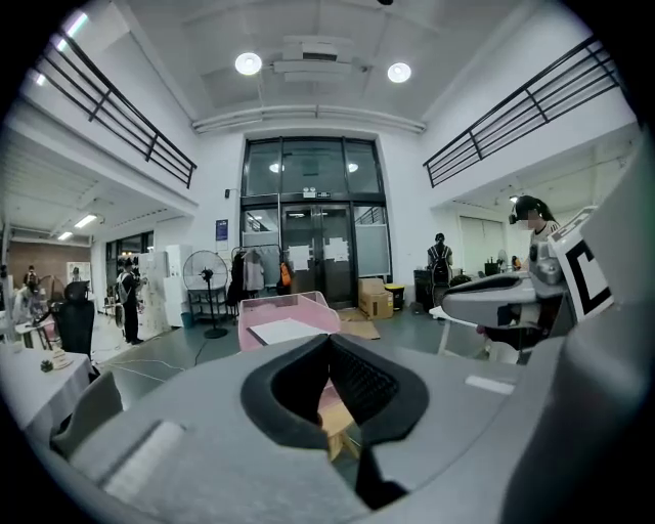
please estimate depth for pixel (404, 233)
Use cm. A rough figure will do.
332
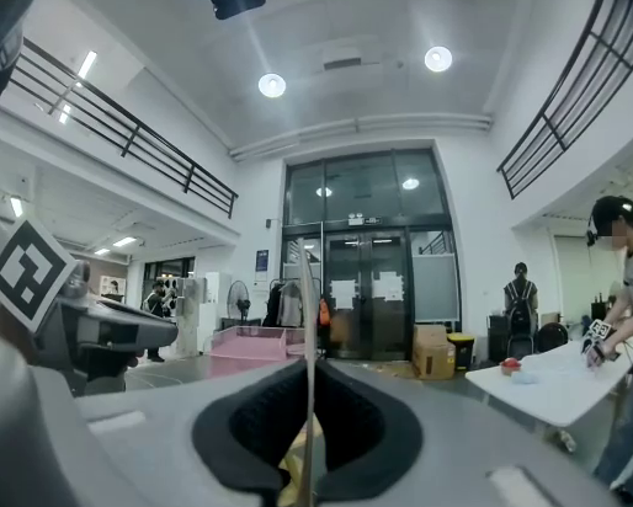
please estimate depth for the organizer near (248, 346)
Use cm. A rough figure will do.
66
